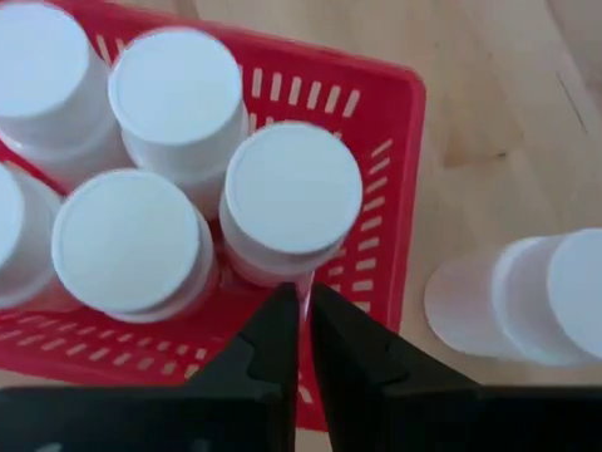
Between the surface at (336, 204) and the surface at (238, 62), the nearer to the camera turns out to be the surface at (336, 204).
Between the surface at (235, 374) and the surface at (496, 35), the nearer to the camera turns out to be the surface at (235, 374).
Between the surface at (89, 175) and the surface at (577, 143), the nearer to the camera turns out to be the surface at (89, 175).
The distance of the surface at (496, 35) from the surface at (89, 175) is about 20.8 centimeters.
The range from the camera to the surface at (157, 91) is 10.4 centimeters.
